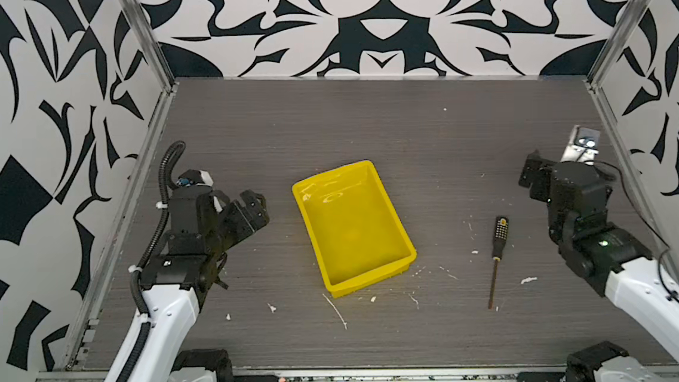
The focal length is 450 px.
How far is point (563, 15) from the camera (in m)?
1.131
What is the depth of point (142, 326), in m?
0.501
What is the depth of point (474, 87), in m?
1.274
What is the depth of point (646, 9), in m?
1.069
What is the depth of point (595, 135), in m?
0.681
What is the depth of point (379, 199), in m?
0.933
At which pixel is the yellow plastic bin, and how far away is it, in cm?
(356, 236), 95.5 cm
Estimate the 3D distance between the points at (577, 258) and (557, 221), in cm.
6.7
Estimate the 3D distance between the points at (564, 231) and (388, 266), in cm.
33.3
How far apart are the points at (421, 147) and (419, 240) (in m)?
0.242
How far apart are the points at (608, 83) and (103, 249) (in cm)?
132.7
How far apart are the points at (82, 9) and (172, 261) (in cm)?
61.3
